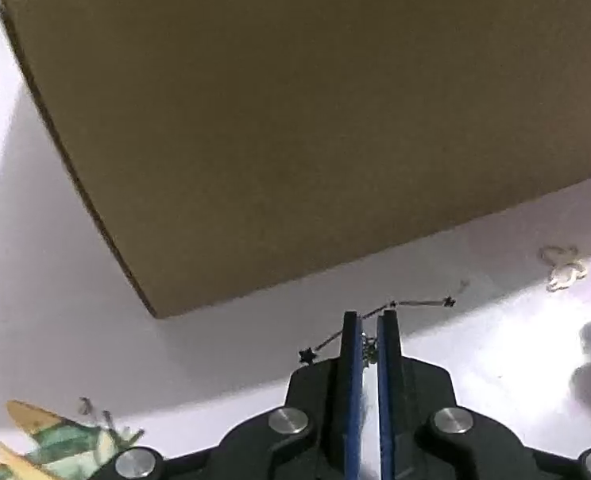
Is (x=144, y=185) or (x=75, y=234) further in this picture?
(x=75, y=234)

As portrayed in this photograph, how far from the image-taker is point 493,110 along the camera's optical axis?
0.417 feet

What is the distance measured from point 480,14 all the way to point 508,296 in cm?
9.4

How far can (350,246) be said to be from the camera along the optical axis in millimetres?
158

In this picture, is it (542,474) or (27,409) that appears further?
(27,409)

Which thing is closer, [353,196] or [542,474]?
[542,474]

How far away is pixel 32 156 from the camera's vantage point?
0.710 feet

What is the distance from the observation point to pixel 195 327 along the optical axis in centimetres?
15.5

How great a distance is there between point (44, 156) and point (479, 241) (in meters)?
0.20

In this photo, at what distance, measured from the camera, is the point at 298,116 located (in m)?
0.11

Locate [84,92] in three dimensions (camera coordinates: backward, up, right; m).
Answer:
(-0.090, 0.029, -0.044)

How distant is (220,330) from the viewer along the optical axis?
0.15 metres

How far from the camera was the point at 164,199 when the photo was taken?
11.9 cm

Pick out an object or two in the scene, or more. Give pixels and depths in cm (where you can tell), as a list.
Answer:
- chain (429,303)
- box (366,98): 11.1 cm

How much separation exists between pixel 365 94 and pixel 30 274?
0.14m

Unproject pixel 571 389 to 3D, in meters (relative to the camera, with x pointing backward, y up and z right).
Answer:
(-0.128, -0.048, 0.083)

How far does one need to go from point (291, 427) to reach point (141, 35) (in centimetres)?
7.6

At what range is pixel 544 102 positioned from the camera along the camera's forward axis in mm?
130
